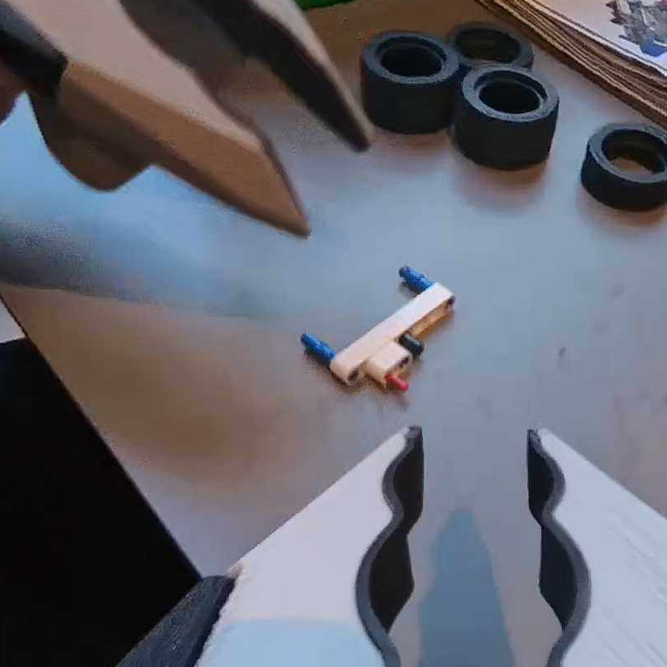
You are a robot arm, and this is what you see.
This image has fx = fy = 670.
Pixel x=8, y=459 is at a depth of 361 millimetres.
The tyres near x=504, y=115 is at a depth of 293 millimetres.
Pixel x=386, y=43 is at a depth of 332 millimetres.
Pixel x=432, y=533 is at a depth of 193 millimetres.
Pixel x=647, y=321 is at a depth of 245 millimetres.
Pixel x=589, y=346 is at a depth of 239 millimetres.
